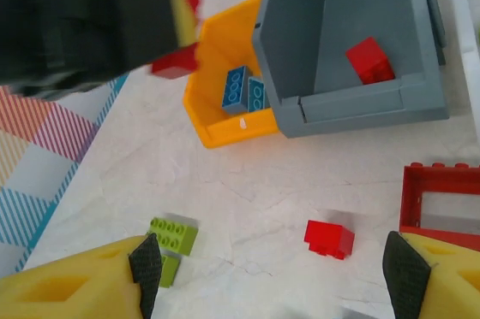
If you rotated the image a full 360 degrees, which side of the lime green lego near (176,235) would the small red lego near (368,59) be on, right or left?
Right

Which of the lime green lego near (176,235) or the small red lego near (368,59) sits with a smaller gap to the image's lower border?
The lime green lego

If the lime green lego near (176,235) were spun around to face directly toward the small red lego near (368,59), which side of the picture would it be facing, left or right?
Right

